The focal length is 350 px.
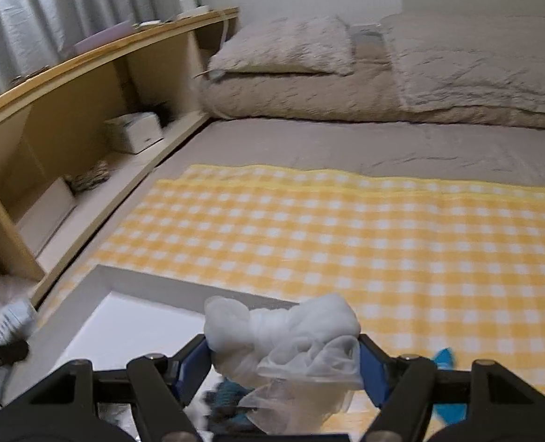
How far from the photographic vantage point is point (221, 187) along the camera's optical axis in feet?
2.054

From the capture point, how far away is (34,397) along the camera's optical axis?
0.060 metres

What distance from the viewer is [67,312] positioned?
0.374 meters

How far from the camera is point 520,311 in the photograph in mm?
307

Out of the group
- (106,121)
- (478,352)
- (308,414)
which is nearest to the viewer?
(308,414)

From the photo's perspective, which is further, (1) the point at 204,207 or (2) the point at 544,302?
(1) the point at 204,207

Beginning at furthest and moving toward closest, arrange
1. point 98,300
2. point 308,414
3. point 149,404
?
point 98,300, point 308,414, point 149,404

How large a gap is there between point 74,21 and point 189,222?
2.616 ft

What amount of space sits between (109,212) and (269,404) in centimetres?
58.8

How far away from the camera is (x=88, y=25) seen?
846mm

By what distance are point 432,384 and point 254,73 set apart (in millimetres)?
917

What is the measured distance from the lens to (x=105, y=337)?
14.81 inches

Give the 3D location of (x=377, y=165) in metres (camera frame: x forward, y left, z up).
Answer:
(0.619, -0.192, 0.106)

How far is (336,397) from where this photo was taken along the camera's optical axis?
11.5 centimetres

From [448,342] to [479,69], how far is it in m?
0.691

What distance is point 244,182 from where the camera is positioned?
626mm

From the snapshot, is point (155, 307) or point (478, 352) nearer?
point (478, 352)

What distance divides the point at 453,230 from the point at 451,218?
25mm

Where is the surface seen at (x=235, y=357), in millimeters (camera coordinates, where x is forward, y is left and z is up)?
(122, 14, -51)

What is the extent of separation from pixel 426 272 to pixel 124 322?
381mm

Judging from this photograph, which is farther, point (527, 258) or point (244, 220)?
point (244, 220)

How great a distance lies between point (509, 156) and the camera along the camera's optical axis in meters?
0.559

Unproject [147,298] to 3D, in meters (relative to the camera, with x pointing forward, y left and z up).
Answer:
(0.420, 0.162, -0.097)
